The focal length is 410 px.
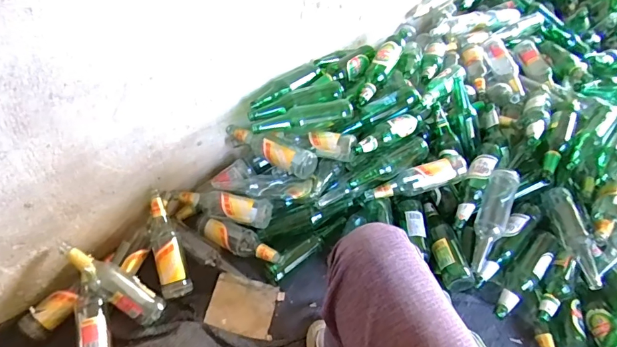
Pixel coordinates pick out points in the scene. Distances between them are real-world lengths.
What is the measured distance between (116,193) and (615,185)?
1.228 metres

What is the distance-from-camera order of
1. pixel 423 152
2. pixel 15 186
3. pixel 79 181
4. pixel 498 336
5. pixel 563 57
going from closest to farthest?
pixel 15 186 < pixel 79 181 < pixel 498 336 < pixel 423 152 < pixel 563 57

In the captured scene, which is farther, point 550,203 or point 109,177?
point 550,203

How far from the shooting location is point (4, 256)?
32.48 inches

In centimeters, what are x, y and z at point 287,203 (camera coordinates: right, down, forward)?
(-5.7, 8.2, 112.1)

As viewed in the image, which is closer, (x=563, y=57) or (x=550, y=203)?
(x=550, y=203)

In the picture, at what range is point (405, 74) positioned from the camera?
1.184 meters

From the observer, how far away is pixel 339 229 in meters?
1.107

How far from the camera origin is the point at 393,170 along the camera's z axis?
1050 millimetres

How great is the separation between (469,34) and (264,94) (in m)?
0.845

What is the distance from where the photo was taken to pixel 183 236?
103.4 centimetres

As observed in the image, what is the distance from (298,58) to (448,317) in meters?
0.875

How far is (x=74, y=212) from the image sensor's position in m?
0.891

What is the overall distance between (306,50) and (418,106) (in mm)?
354

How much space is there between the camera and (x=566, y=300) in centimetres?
95.8

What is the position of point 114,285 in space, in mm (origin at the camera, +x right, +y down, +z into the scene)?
(-433, 250, 921)

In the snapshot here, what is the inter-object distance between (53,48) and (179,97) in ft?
0.912

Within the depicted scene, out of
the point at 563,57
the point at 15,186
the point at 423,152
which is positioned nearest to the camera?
the point at 15,186

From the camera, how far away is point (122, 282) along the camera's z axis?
0.921m

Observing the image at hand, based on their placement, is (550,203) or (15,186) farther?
(550,203)

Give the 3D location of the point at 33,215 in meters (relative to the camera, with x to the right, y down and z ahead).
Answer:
(-0.546, 0.084, 0.821)

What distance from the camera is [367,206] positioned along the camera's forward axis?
3.698 feet

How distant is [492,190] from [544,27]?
2.279ft
